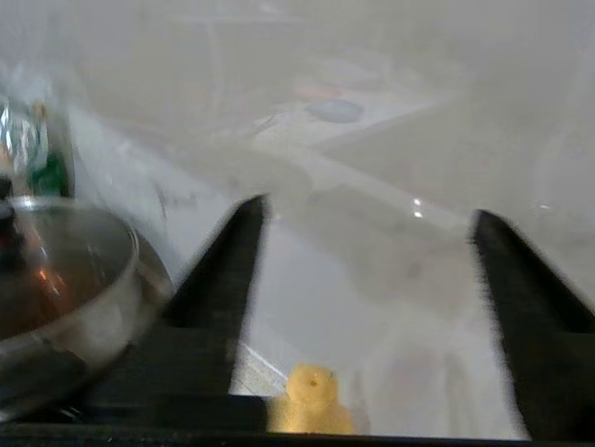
Depth order question: does the point at (412, 331) come after the point at (535, 68) going away from the camera? Reply YES or NO. YES
the point at (427, 192) further than 6 inches from cam
Reply YES or NO. YES
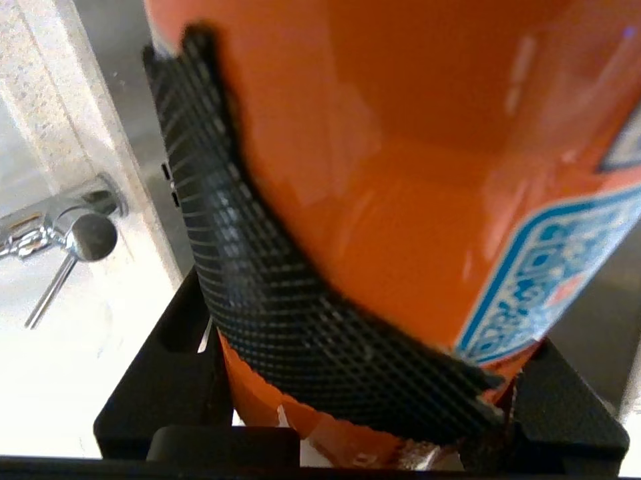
Depth order question: does the point at (86, 339) come after the point at (167, 211) going away from the camera? Reply YES or NO. YES
the point at (19, 175) further than 35 inches from cam
Reply YES or NO. NO
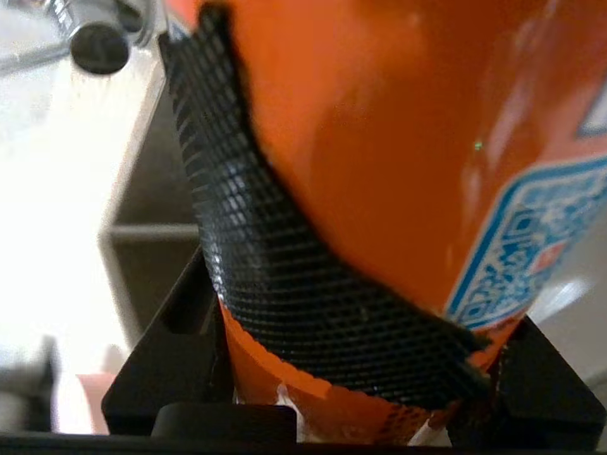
Depth order question: does the point at (26, 294) come after the point at (97, 143) going away from the camera? Reply YES or NO. YES
the point at (107, 186) further than 29 inches from cam
Reply YES or NO. NO
